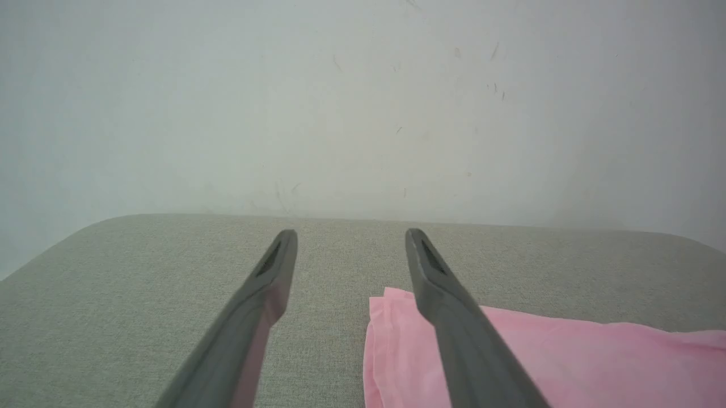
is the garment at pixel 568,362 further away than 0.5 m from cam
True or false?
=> false
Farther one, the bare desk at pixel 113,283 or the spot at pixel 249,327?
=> Farther: the bare desk at pixel 113,283
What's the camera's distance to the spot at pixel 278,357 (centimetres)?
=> About 21.5 cm.
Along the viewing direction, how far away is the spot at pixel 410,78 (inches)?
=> It's 19.1 in away.
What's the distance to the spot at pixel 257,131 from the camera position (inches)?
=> It's 20.7 in away.
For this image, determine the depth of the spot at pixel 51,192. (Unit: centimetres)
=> About 57.8 cm from the camera.
